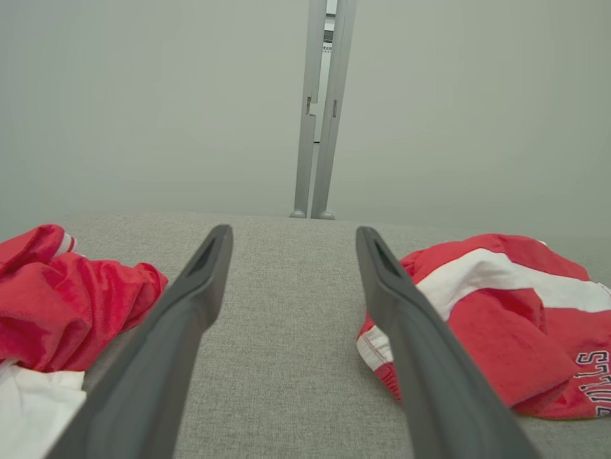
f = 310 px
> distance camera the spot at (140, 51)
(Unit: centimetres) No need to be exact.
56 cm
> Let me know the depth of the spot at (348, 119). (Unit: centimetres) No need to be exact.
67 cm
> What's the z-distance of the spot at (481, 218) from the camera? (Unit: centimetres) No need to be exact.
81 cm
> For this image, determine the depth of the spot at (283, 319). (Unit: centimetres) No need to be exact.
27 cm
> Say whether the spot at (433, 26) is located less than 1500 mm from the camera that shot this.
yes
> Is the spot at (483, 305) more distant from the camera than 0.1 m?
yes
